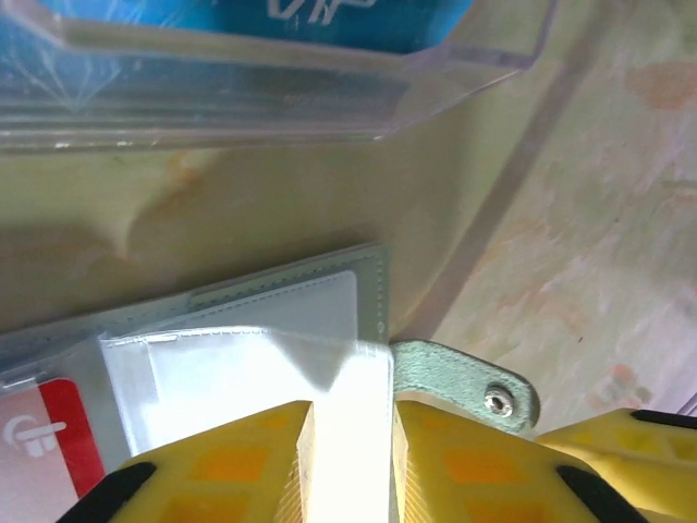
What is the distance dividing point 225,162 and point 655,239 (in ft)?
0.930

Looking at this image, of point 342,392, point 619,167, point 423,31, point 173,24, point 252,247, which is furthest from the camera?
point 619,167

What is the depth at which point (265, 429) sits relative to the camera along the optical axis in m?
0.076

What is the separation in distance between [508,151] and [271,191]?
95 mm

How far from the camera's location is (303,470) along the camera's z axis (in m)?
0.080

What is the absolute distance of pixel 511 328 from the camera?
0.651 feet

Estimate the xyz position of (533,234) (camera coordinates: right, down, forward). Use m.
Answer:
(0.079, -0.011, 0.184)

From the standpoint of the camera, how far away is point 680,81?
8.67 inches

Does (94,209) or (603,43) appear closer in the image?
(94,209)

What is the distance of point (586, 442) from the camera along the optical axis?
0.118m

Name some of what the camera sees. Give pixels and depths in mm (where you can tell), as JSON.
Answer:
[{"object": "creased white sleeve leaf", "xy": [272, 360], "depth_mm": 116}, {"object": "holder", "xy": [272, 65]}]

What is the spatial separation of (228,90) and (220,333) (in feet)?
0.187

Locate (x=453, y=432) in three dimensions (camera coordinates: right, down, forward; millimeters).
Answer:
(18, 30, 75)

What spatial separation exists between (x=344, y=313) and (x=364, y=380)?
0.028m

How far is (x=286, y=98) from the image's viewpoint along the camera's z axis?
0.086 m

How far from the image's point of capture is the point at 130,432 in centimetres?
9.6

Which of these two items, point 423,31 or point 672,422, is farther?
point 672,422

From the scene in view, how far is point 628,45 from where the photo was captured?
0.594 ft
